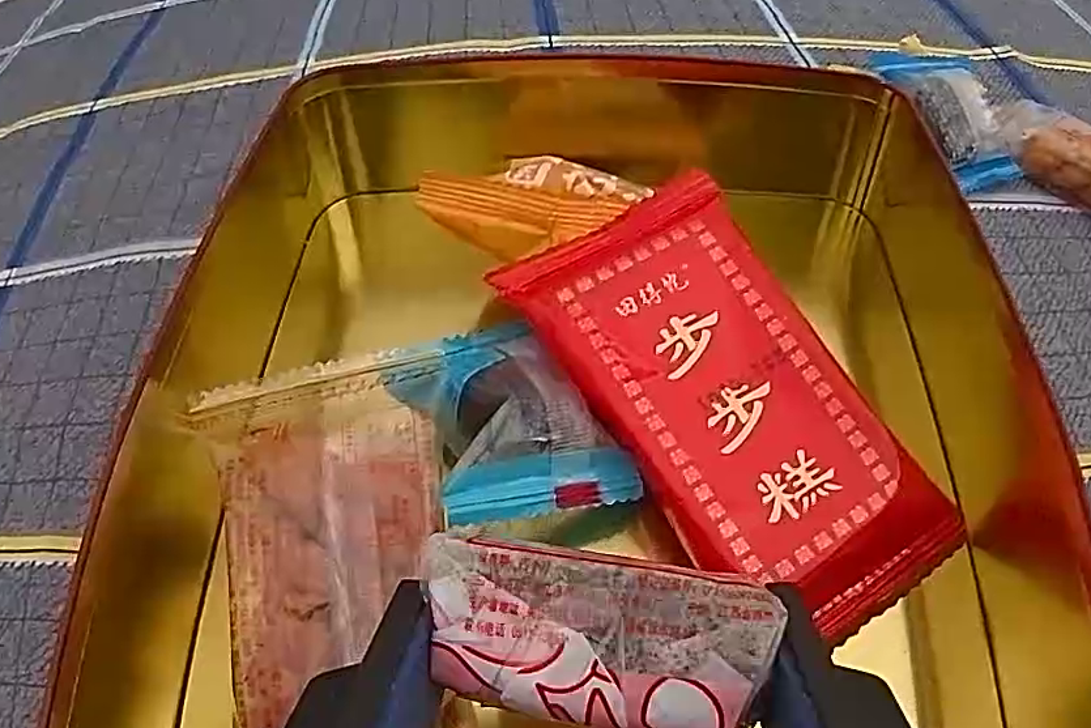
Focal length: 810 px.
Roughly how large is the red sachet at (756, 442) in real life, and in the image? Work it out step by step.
Real size ≈ 10.8 cm
Edge pixels: (598, 230), (881, 610)
Apparent size = √((881 − 598)² + (610 − 230)²) = 474 px
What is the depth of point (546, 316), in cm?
17.6
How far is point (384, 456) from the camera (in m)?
0.161
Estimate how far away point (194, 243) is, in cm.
23.7
